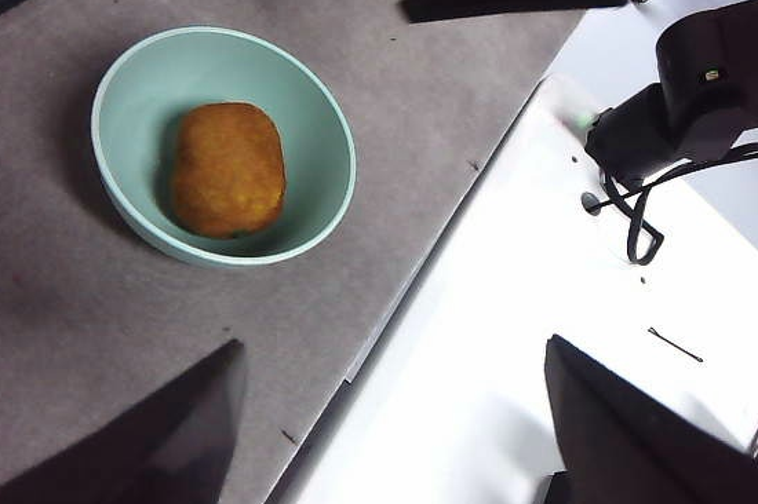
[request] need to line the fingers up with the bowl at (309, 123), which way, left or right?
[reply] left
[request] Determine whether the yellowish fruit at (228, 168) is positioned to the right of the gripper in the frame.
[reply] nope
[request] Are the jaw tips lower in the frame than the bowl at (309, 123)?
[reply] yep
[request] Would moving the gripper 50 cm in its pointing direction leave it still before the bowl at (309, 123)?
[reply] nope
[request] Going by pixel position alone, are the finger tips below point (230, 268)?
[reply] yep
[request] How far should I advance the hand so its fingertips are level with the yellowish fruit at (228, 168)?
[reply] around 17.3 cm
